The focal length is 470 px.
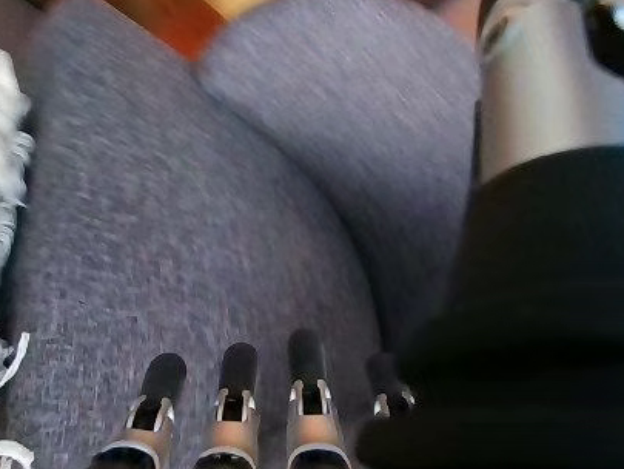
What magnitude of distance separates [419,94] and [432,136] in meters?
0.074

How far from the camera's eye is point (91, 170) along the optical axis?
456mm

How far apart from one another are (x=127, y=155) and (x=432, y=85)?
1.702ft

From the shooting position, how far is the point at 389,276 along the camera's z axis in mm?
866

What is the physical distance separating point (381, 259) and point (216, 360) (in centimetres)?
48.1

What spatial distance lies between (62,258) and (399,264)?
1.963 feet

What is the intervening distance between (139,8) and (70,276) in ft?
3.253

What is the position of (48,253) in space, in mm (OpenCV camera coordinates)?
(-230, 17, 395)

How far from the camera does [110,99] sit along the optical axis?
52.0 centimetres

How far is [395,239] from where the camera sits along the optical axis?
0.875 meters

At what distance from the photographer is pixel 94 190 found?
44.7 centimetres

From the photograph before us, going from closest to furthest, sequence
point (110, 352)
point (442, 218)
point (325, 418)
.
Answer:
point (325, 418) → point (110, 352) → point (442, 218)

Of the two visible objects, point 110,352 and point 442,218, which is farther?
point 442,218

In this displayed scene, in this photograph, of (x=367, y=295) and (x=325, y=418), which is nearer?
(x=325, y=418)

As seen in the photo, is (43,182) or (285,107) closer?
(43,182)

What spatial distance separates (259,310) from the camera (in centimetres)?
55.0

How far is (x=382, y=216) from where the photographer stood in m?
0.883

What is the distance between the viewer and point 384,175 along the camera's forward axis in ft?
2.808

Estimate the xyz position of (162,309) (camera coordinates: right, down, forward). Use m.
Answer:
(-0.143, 0.071, 0.439)

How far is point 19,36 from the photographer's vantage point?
38.88 inches

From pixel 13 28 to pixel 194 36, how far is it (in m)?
0.428

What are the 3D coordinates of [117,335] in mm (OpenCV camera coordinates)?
(-168, 88, 395)

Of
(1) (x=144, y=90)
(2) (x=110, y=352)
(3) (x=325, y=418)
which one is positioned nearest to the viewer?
(3) (x=325, y=418)
